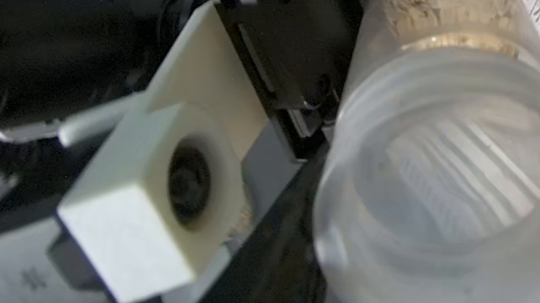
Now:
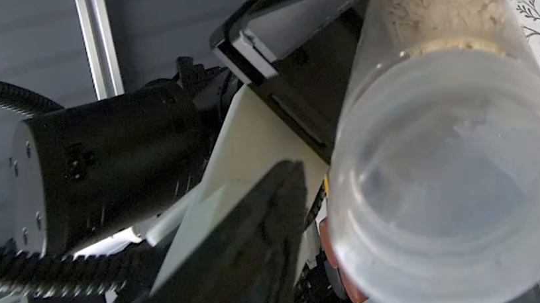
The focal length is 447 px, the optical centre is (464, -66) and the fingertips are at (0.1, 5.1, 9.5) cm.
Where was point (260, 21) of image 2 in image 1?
out of view
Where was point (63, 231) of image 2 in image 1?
out of view
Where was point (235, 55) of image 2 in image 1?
out of view
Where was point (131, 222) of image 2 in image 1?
[29, 120]
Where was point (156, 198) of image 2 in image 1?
[65, 101]
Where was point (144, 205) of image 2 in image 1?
[50, 106]
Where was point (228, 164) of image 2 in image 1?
[180, 83]
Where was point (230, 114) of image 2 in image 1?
[187, 31]
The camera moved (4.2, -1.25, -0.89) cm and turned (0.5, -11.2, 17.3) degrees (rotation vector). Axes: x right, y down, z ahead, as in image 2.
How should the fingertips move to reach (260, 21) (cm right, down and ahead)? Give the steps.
Match in image 1: out of view, so can't triangulate
Depth by eye ≈ 17.3 cm
Right of the camera ≈ -7.9 cm
Down from the camera ≈ 3.2 cm
From the fingertips = (right, down, depth) - fingertips = (-7.9, 3.2, 17.3) - (0.1, 5.1, 9.5) = (-8.0, -1.9, 7.8) cm
Would closing now pinch that exact spot? no
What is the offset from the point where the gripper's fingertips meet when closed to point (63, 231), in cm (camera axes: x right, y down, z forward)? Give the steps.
Match in image 1: out of view, so can't triangulate
Depth by eye ≈ 16.7 cm
Right of the camera ≈ -15.0 cm
Down from the camera ≈ 10.4 cm
From the fingertips = (right, down, depth) - fingertips = (-15.0, 10.4, 16.7) - (0.1, 5.1, 9.5) = (-15.1, 5.3, 7.2) cm
Would closing now pinch that exact spot? no
